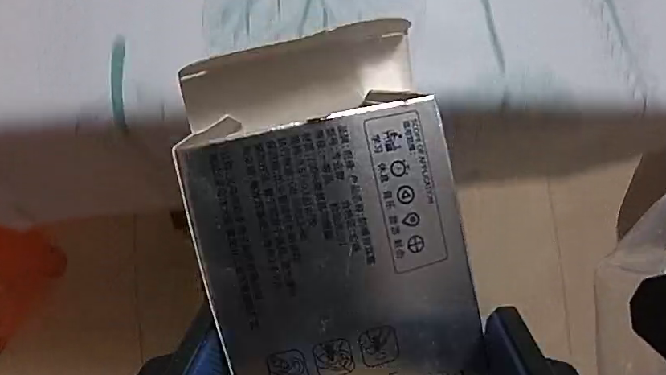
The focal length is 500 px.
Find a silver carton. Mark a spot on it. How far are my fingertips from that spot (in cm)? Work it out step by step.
Where the fingertips would meet: pixel (364, 311), depth ≈ 13.1 cm
Silver carton: pixel (324, 227), depth ≈ 11.0 cm
Forward = object depth − fingertip depth = 11.0 − 13.1 = -2.1 cm
Right of the fingertips ≈ -0.9 cm
Down from the fingertips ≈ -2.5 cm
Total distance = √(forward² + right² + down²) = √((-2.1)² + (-0.9)² + (-2.5)²) = 3.4 cm
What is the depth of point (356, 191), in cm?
11.1
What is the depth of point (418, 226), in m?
0.114
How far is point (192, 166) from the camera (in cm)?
10.5
